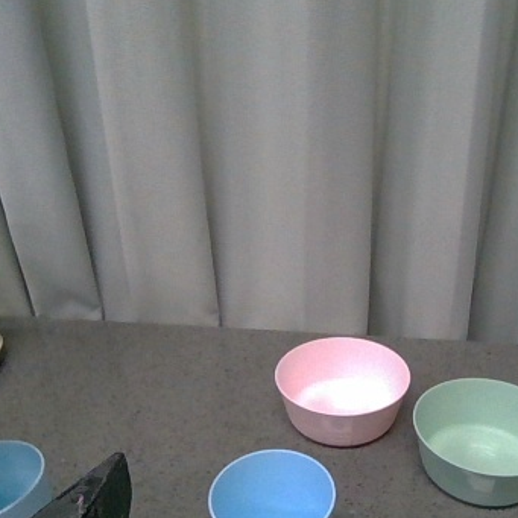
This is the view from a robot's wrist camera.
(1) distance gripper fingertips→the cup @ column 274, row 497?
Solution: ~32.4 cm.
